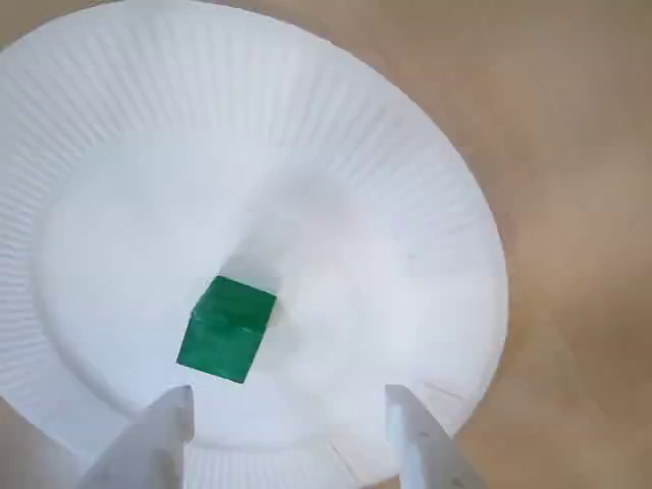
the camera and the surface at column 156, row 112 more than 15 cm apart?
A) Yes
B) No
B)
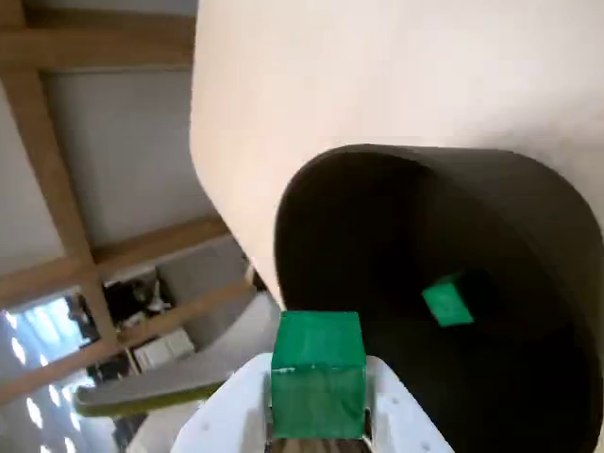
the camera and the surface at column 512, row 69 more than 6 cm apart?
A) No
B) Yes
B)
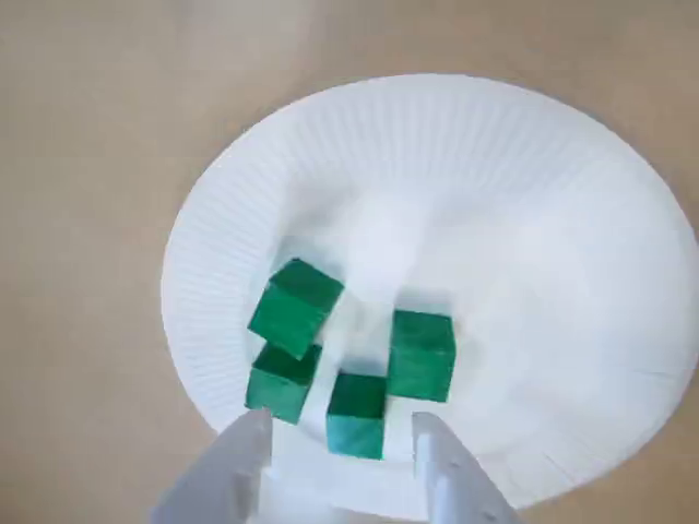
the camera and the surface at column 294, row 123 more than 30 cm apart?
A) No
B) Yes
A)
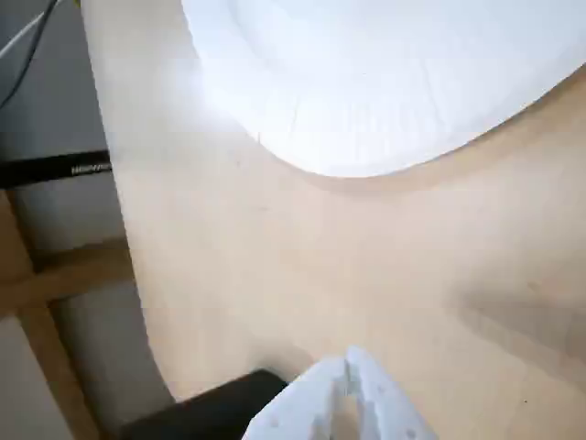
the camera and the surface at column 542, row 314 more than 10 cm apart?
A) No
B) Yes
A)
